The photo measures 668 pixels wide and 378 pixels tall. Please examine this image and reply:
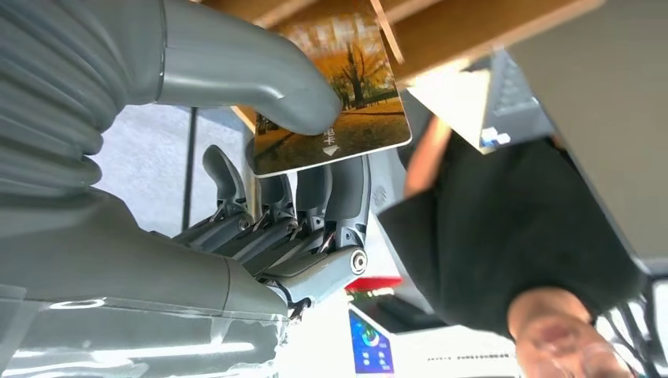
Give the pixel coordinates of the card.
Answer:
(369,114)

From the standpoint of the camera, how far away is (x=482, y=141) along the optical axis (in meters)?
0.492
